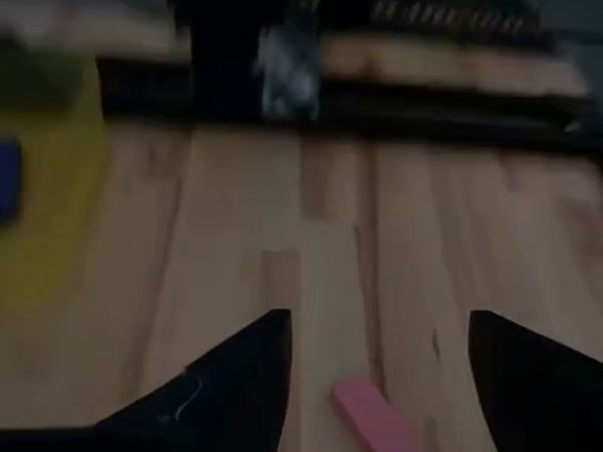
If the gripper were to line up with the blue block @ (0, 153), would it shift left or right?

Left.

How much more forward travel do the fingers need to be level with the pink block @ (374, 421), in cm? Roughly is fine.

14 cm.

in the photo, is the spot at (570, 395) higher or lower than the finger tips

Lower.

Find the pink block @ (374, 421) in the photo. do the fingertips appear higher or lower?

Higher.

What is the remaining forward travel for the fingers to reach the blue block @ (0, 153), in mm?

276 mm.

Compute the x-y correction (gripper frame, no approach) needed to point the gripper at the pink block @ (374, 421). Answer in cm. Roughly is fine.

Right by 1 cm; down by 14 cm.

